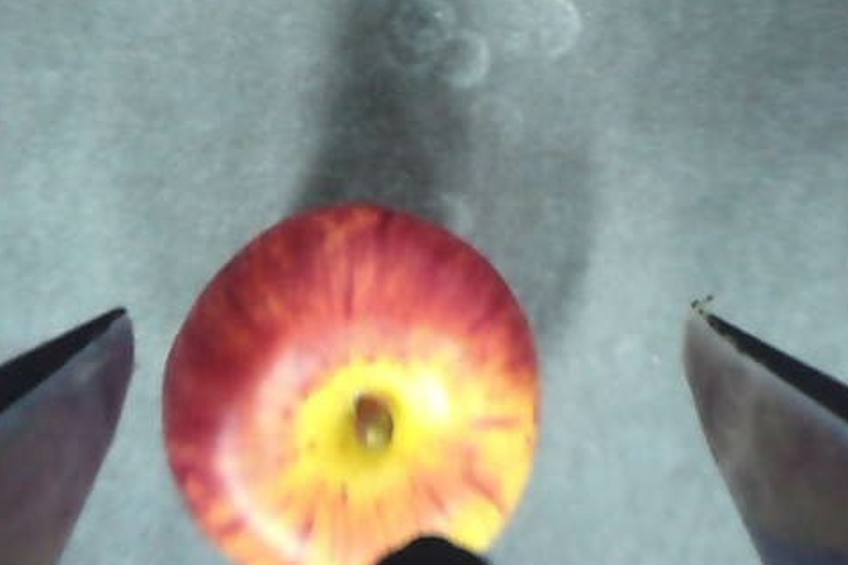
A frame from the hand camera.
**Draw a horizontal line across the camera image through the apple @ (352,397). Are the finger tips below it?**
no

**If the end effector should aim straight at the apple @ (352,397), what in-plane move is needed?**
12 millimetres left; 15 millimetres down

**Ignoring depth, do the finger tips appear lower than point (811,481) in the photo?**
no

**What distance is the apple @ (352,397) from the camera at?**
142 millimetres

